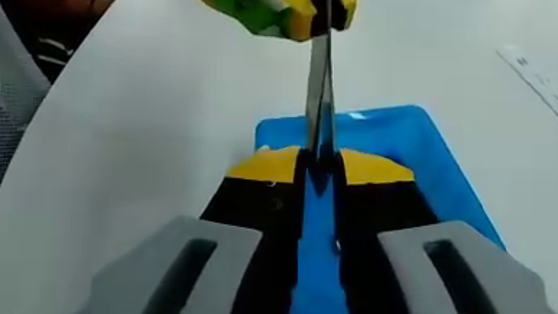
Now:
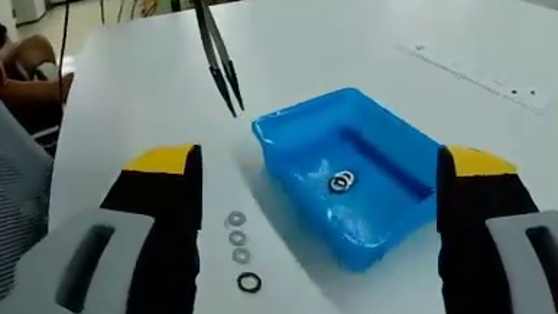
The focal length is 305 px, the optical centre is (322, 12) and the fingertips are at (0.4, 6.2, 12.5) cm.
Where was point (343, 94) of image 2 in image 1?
[407, 112]
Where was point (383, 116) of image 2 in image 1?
[451, 167]
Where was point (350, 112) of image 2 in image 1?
[409, 139]
